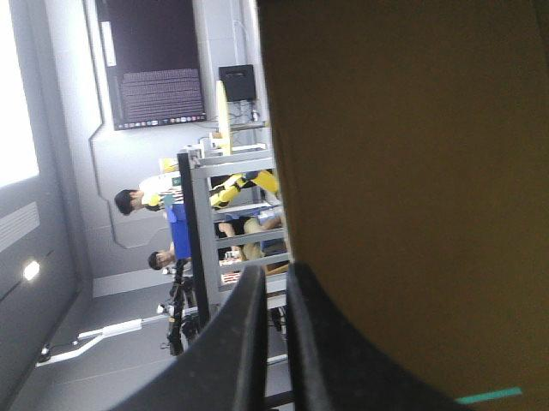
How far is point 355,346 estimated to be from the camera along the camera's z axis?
0.250 ft

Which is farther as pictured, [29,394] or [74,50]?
[74,50]

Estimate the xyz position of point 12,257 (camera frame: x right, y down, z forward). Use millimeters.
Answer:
(-2212, 625, 3669)

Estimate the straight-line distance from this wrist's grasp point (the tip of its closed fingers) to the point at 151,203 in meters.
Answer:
3.506

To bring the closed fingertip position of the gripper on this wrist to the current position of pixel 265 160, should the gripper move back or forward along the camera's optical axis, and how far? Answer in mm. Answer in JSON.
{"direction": "forward", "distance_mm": 1901}

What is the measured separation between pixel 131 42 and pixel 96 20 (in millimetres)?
414

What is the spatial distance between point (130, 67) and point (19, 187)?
6.207ft

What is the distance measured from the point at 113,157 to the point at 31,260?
1.581m

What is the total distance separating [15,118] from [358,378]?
456.2cm

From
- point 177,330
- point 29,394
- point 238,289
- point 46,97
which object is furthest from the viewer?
point 46,97

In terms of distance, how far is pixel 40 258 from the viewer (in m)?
4.148

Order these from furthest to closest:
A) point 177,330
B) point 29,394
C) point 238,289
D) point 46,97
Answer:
point 46,97 > point 29,394 > point 177,330 > point 238,289

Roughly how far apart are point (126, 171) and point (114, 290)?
56.74 inches

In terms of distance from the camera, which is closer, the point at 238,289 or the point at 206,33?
the point at 238,289

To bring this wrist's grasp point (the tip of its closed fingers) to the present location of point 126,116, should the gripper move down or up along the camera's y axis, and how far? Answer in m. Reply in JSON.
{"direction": "up", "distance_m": 0.841}

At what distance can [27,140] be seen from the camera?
13.384ft

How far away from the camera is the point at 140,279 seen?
517.9 cm

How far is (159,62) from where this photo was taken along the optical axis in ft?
16.547

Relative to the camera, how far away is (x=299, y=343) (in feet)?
0.273

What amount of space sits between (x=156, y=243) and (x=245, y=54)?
2607 millimetres

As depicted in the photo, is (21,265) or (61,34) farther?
(61,34)

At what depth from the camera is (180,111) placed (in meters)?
5.196

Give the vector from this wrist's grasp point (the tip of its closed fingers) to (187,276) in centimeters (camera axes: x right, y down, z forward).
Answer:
(-44.5, 46.0, 213.0)

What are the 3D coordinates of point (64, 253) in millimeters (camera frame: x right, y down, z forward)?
(-2262, 763, 4692)

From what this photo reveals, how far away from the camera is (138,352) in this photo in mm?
3893

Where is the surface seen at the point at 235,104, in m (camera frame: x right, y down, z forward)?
(-0.449, -1.008, 5.346)

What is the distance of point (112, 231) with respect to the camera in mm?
5145
